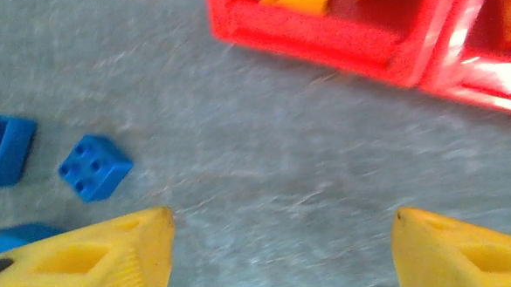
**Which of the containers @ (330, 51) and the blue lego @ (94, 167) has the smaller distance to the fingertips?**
containers

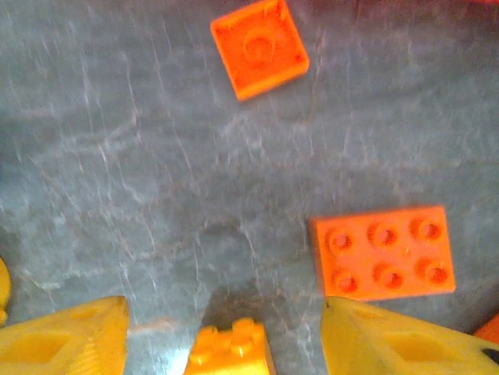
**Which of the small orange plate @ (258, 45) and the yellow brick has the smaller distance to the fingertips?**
yellow brick

